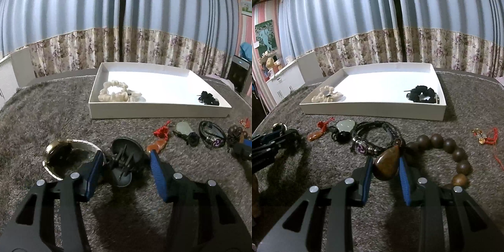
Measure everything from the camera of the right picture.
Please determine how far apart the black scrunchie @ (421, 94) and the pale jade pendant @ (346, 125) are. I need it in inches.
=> Approximately 6.9 in.
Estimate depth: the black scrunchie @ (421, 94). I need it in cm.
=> I'd say 24.9 cm.
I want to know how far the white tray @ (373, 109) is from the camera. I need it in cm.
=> It's 20.9 cm away.
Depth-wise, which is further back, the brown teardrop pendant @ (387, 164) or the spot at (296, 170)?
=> The spot at (296, 170) sits farther back.
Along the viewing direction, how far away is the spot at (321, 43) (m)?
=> It's about 1.255 m away.
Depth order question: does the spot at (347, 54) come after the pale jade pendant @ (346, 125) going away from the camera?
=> yes
